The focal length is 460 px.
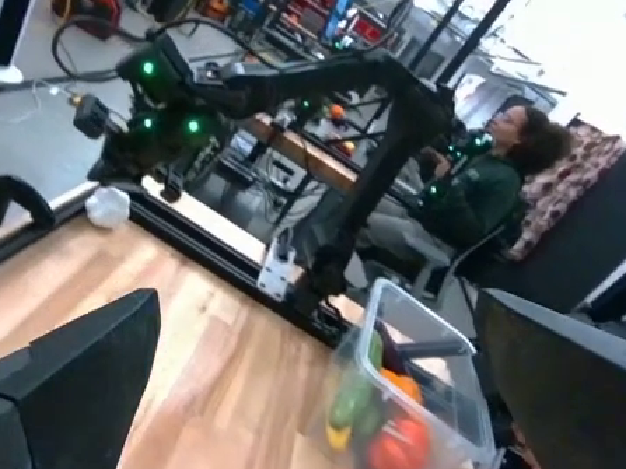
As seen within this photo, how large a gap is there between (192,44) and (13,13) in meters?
2.692

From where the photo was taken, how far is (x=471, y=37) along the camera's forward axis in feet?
5.276

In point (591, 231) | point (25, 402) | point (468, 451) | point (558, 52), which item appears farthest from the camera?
point (558, 52)

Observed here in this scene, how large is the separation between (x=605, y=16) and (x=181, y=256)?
17.062ft

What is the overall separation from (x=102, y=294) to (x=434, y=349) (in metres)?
0.493

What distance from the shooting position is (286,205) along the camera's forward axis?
114.35 inches

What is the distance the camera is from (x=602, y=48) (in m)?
4.532

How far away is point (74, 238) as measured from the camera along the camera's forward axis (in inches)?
23.50

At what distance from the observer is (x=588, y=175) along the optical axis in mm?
3745

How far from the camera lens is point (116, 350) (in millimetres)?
82

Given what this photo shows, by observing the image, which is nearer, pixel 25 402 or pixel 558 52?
pixel 25 402

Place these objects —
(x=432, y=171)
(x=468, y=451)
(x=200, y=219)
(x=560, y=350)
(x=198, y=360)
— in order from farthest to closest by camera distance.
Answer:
(x=432, y=171)
(x=200, y=219)
(x=198, y=360)
(x=468, y=451)
(x=560, y=350)

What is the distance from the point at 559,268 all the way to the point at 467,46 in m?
2.418

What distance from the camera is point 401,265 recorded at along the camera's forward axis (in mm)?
2007

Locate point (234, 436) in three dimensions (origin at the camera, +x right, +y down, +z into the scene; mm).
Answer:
(-90, 230, 510)

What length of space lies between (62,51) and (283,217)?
2156mm

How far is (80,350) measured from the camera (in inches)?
2.80

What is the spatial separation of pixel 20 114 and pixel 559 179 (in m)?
4.072

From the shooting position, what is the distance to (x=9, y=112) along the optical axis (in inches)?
88.87

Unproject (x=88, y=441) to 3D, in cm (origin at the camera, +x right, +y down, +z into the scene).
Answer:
(-3.8, 3.5, 7.3)

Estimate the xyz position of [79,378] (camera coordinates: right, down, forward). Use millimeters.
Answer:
(-38, 23, 70)

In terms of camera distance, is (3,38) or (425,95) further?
(3,38)
